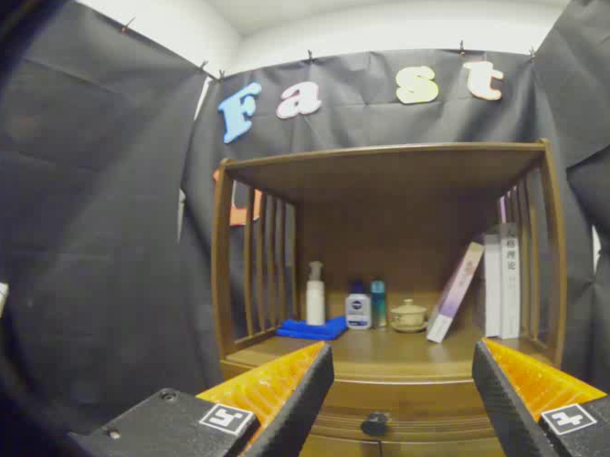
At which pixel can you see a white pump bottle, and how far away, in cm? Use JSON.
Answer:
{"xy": [315, 293], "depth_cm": 70.6}

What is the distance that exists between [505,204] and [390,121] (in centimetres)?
72.8

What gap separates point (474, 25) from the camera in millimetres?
1176

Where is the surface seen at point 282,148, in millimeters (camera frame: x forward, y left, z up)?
(1312, 121, 414)

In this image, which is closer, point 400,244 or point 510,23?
point 400,244

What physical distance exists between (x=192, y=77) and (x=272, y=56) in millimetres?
849

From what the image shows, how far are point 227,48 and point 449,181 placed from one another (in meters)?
2.639

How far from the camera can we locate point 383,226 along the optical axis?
0.734 m

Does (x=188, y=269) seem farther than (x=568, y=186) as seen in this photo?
Yes

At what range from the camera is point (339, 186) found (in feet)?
2.002

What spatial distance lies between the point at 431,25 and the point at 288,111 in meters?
1.157

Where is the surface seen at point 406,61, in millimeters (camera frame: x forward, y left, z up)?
(1178, -423, 965)

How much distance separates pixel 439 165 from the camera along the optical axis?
44.0cm

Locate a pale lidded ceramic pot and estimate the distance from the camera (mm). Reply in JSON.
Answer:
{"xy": [408, 316], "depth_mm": 610}

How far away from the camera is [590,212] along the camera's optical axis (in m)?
0.696

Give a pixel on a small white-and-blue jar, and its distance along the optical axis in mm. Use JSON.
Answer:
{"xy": [359, 309], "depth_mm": 688}

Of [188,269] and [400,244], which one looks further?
[188,269]

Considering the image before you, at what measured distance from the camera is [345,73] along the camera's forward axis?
4.234 feet

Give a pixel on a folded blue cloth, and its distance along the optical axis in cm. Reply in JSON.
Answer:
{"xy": [310, 328], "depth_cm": 62.7}

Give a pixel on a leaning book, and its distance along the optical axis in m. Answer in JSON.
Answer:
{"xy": [454, 293], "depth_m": 0.503}

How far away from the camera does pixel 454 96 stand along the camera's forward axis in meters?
1.043

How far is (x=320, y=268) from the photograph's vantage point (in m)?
0.759

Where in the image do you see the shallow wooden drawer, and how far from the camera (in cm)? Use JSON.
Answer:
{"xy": [399, 407], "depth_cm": 33.1}
